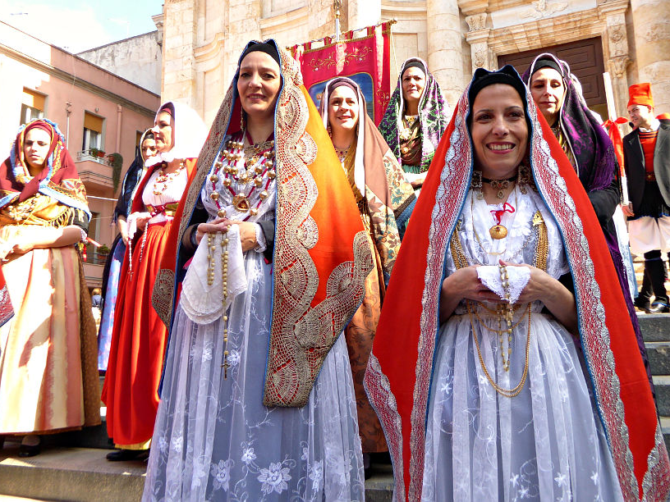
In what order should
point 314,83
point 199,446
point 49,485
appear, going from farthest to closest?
point 314,83
point 49,485
point 199,446

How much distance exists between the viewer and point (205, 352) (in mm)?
2339

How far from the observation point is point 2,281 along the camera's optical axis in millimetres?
2834

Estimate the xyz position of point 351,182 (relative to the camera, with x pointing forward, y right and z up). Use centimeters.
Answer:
(332, 10, 41)

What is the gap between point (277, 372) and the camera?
2.31 m

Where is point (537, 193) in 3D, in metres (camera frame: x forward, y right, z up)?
(2.06, 0.76, 0.21)

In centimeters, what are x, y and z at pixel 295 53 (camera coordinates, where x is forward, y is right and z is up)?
(930, -67, 332)

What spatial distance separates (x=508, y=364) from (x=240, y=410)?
1095 mm

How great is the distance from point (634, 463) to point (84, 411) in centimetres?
348

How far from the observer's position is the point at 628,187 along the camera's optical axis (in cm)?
590

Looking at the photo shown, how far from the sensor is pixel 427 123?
450cm

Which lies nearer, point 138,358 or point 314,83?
point 138,358

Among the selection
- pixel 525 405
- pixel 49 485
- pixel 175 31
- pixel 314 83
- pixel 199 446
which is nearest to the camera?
pixel 525 405

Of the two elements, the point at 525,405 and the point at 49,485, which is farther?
the point at 49,485

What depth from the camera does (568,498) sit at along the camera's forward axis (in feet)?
5.39

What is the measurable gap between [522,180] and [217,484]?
1.68 m

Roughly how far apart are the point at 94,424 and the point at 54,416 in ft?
1.02

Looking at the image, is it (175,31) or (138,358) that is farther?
(175,31)

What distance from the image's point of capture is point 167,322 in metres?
2.75

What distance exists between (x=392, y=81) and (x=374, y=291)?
655cm

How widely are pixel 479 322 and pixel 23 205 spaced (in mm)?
3466

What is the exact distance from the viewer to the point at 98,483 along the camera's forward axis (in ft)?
10.5

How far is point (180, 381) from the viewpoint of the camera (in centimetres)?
236
